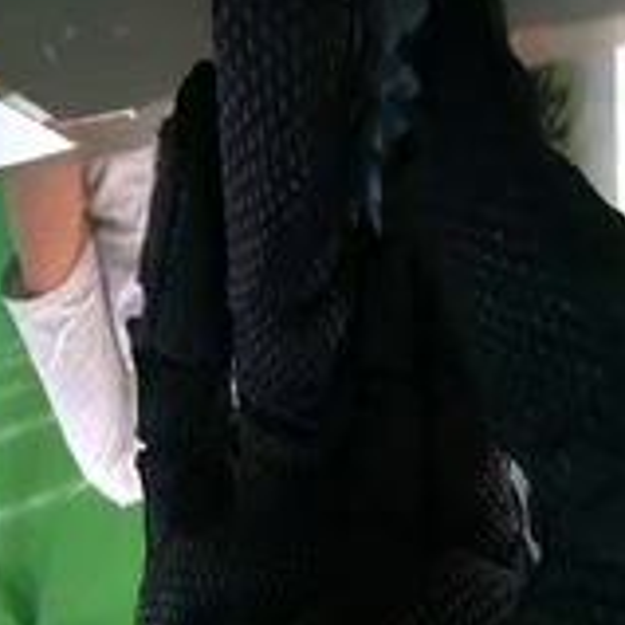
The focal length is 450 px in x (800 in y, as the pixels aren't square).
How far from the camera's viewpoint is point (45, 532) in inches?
46.80

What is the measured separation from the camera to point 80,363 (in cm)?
61.3

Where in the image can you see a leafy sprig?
[395, 25]

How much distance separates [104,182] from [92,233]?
4.4 centimetres

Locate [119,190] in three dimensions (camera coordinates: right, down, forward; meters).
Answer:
(-0.262, -0.094, 0.606)

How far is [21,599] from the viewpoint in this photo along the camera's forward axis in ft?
3.859

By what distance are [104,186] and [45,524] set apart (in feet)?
2.722

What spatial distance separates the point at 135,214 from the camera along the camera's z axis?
619 millimetres

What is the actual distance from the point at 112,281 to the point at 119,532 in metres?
0.772

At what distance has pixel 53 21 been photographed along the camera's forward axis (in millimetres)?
113

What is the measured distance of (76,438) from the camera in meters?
0.654

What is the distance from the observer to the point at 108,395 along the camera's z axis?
646 millimetres

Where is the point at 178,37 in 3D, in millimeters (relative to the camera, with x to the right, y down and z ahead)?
(-43, -50, 141)

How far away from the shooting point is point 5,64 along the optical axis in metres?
0.132
